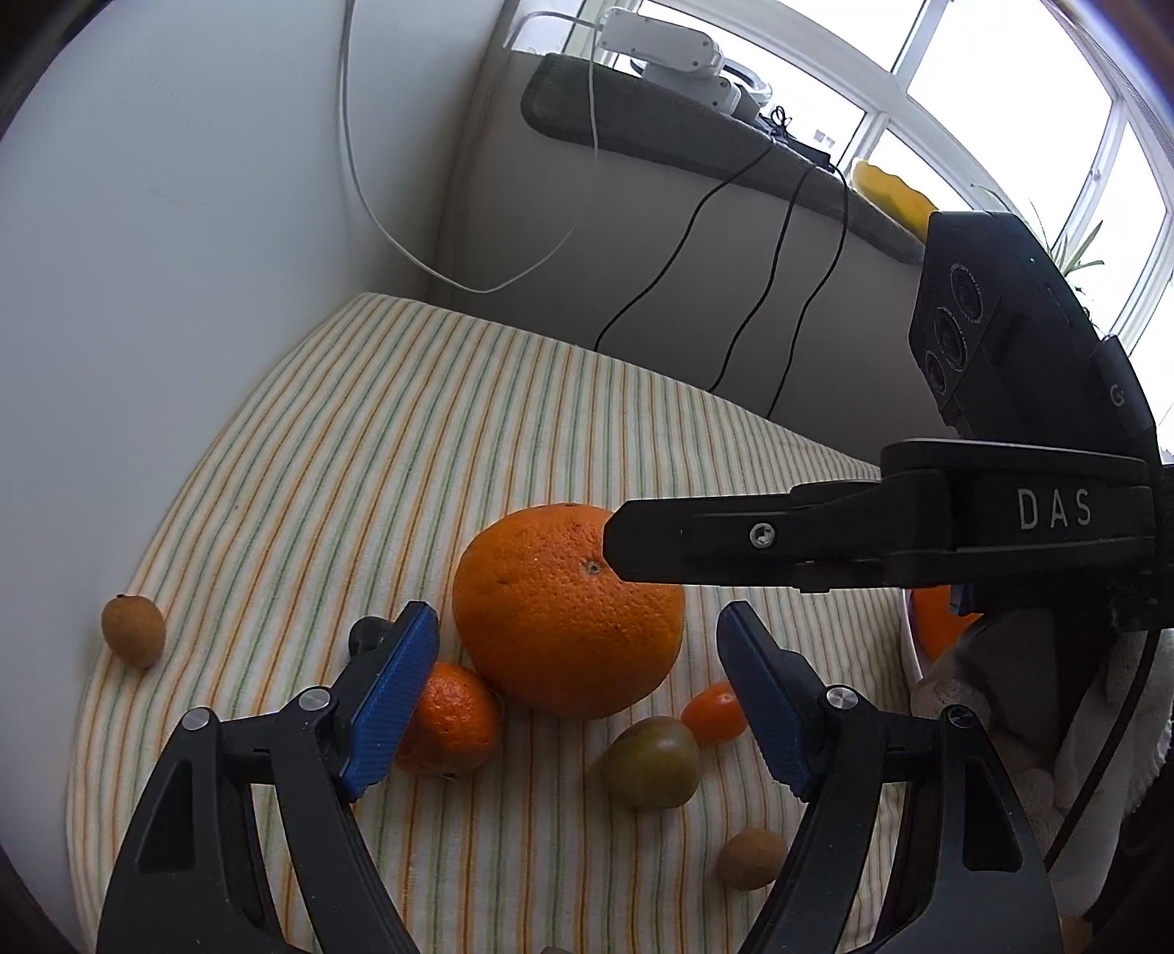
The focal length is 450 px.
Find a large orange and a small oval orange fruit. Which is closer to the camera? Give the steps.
Large orange: pixel (569, 609), depth ≈ 11.7 cm
Small oval orange fruit: pixel (715, 712), depth ≈ 14.4 cm
Compare the depths: 11.7 < 14.4
Closer to the camera: large orange
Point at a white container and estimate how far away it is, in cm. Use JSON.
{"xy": [913, 653], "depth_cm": 17.2}
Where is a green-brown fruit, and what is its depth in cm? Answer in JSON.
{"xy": [651, 763], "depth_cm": 11.9}
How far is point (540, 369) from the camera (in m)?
0.26
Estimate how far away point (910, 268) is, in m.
0.34
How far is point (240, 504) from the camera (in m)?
0.15
